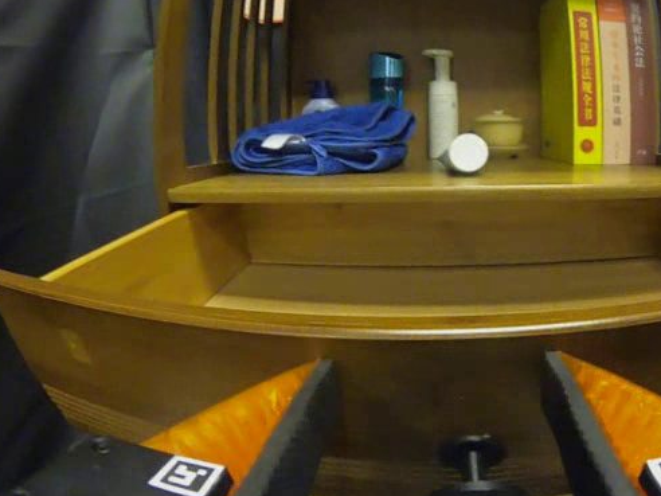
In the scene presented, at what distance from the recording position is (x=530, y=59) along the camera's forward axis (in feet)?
1.947

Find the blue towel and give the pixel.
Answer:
[327,141]

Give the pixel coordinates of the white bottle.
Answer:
(441, 101)

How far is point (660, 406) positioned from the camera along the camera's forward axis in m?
0.089

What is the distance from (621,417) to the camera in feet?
0.303

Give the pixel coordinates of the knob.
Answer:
(474, 469)

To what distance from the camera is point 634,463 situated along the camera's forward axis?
0.071 m

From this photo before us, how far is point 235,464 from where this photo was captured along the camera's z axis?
97 millimetres
